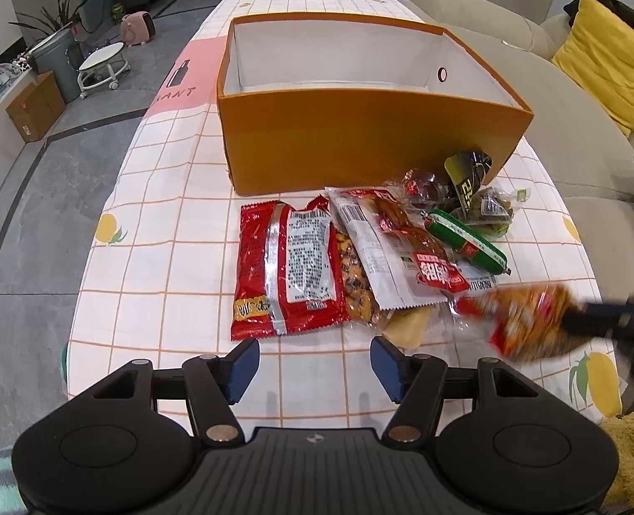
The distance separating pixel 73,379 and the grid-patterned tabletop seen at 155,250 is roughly 0.144 metres.
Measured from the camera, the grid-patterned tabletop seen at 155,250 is 0.258 metres away.
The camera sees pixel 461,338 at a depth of 0.232 metres.
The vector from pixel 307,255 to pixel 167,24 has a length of 2.412 metres.
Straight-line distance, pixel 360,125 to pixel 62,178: 1.135 metres.
